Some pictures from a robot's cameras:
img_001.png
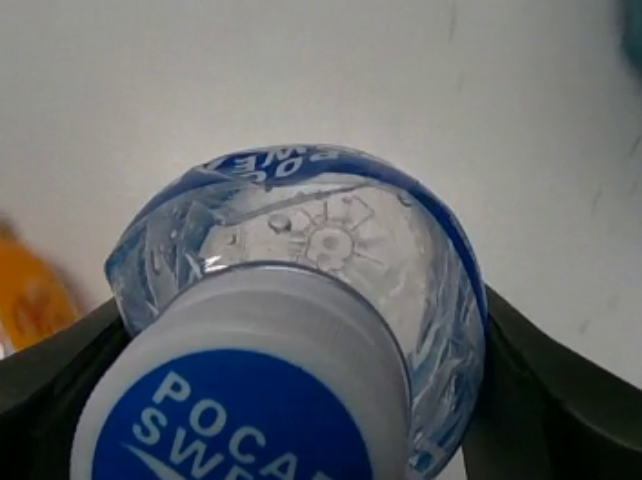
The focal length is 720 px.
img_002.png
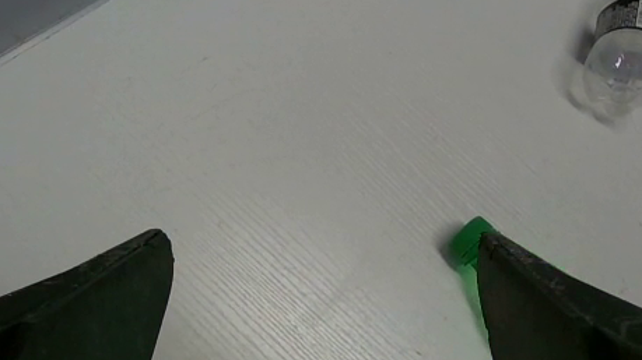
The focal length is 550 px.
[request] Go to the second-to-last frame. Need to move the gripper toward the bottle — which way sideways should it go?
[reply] left
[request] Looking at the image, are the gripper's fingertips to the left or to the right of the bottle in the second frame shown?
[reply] left
